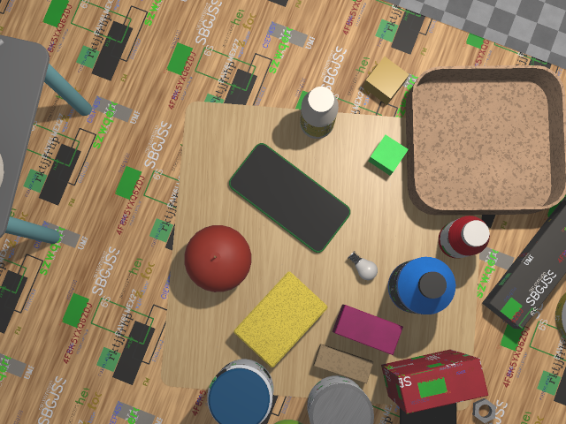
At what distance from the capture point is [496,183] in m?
1.125

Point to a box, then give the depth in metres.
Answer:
(434, 380), 0.936 metres

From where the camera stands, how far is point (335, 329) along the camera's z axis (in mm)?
1057

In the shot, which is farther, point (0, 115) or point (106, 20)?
point (106, 20)

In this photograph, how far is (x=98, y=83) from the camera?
3.750 ft

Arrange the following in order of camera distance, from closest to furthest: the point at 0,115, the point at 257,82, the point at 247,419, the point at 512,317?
the point at 0,115 < the point at 247,419 < the point at 512,317 < the point at 257,82

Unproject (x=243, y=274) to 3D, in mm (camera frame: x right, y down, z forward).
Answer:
(-48, 76, 1062)

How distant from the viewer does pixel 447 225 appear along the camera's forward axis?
1081 millimetres

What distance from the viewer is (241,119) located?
3.731 feet

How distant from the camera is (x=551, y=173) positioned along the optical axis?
1.123 metres

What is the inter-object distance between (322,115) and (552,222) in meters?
0.321

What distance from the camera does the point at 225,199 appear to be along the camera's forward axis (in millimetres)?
1127

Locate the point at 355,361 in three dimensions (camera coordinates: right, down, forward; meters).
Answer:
(0.091, 0.187, 1.083)

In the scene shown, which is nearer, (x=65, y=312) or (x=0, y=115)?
(x=0, y=115)

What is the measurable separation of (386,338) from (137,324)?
31.6 centimetres

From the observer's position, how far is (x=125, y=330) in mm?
1111

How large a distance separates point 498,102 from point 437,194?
0.147 m

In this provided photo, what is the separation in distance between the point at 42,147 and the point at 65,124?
43 millimetres
